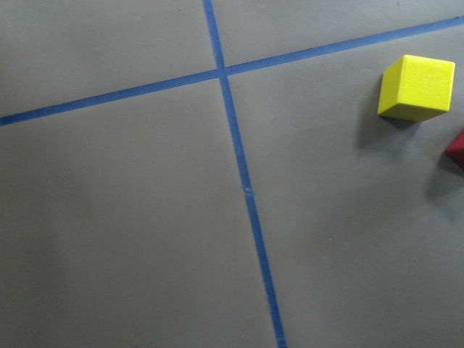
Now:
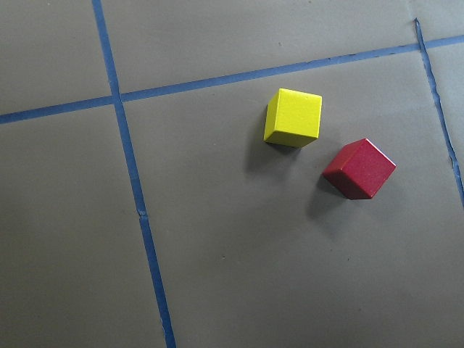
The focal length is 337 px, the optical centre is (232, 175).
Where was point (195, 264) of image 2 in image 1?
[300, 244]
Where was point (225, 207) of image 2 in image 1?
[333, 186]
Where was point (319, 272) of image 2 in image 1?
[436, 260]
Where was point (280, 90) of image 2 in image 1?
[405, 57]
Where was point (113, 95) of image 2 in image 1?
[218, 68]
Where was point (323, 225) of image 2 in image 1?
[443, 209]
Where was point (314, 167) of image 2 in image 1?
[435, 144]
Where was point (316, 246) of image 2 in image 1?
[434, 231]
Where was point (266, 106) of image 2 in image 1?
[381, 75]
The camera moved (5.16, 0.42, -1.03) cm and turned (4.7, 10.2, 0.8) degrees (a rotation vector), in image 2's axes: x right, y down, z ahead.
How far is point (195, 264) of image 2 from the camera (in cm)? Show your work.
Same point in image 1: (300, 244)
Lens distortion: small
Corrected for the turn = (300, 244) rotated by (-4.7, -10.2, -0.8) degrees = (241, 271)
Shift in x = 241 - 195 = 46 px
Pixels from centre = 241 - 232 = 9 px
Depth = (focal length × move right - pixels from centre × move ahead) / shift = (337 × 5.16 - 9 × (-1.03)) / 46 = (1738.92 - (-9.27)) / 46 = 1748.19 / 46 = 38.0 cm
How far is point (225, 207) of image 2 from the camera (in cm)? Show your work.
Same point in image 1: (333, 186)
Lens distortion: small
Corrected for the turn = (333, 186) rotated by (-4.7, -10.2, -0.8) degrees = (271, 212)
Shift in x = 271 - 225 = 46 px
Pixels from centre = 271 - 232 = 39 px
Depth = (focal length × move right - pixels from centre × move ahead) / shift = (337 × 5.16 - 39 × (-1.03)) / 46 = (1738.92 - (-40.17)) / 46 = 1779.09 / 46 = 38.7 cm
